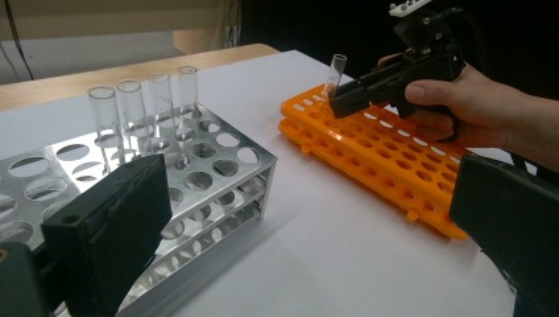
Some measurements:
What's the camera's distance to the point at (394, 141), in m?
Depth: 0.329 m.

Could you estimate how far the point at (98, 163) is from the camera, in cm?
About 18.4 cm from the camera.

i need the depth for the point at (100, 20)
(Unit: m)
Looks like 1.356 m.

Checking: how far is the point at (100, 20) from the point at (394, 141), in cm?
My estimate is 156.1 cm.

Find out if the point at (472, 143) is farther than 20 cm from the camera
Yes

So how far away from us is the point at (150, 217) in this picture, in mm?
About 78 mm from the camera.

